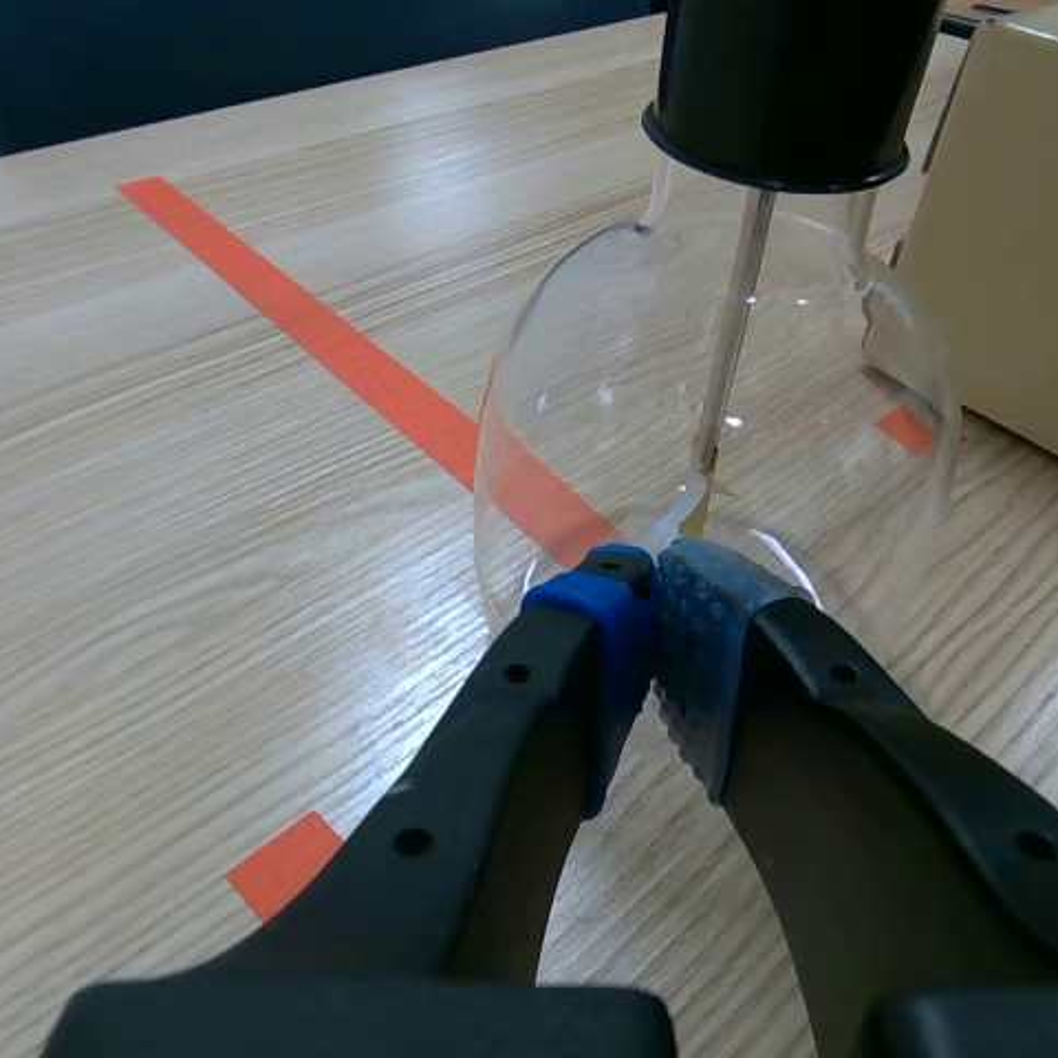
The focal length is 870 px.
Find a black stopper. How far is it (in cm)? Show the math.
Location: (783, 93)
Edges: (657, 96), (913, 96)
Span in the image = 913 - 657 = 256 px
Real span ≈ 3.5 cm
Depth = focal length × real span / span in the image = 870 × 3.5 / 256 = 11.9 cm
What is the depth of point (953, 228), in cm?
25.2
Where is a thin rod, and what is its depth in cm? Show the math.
Location: (759, 199)
Edges: (701, 472), (763, 190)
Span in the image = √((763 - 701)² + (472 - 190)²) = 289 px
Real span ≈ 4.3 cm
Depth = focal length × real span / span in the image = 870 × 4.3 / 289 = 12.9 cm
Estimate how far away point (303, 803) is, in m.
0.176
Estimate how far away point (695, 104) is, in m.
0.119
